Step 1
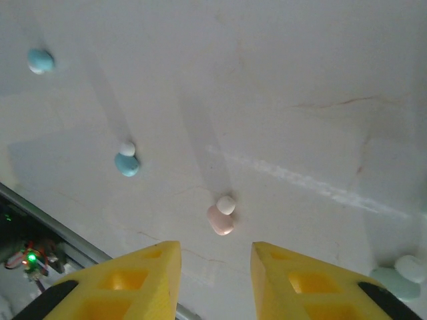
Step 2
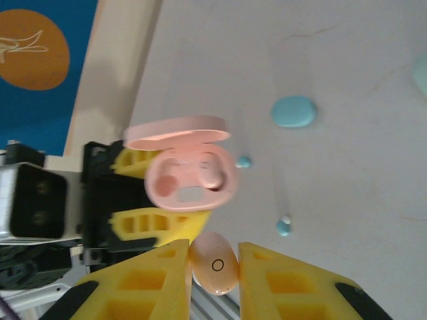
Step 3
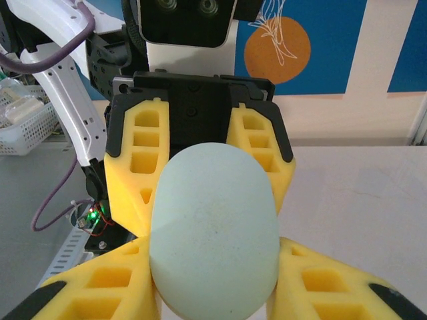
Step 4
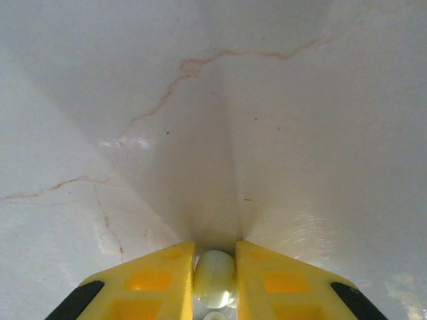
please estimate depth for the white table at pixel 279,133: I'd say 6.4cm.
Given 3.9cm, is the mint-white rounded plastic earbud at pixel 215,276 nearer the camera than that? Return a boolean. False
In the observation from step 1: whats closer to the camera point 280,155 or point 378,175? It looks like point 378,175 is nearer.
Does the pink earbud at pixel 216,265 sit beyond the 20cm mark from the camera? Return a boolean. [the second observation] False
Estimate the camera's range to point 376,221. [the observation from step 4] It's about 7.6cm away.
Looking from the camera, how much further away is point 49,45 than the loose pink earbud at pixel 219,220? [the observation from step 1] About 4.3cm.
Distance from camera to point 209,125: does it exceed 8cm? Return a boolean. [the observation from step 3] True
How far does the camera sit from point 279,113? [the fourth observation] About 6.1cm.
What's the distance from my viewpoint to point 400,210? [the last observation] Around 7.3cm.
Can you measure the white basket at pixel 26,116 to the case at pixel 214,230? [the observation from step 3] They're about 87.5cm apart.
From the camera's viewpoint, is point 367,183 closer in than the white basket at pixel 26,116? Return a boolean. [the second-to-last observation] True
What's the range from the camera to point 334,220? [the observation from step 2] 32.0cm from the camera.
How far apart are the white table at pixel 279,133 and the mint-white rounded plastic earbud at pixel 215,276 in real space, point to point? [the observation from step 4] Close to 5.3cm.
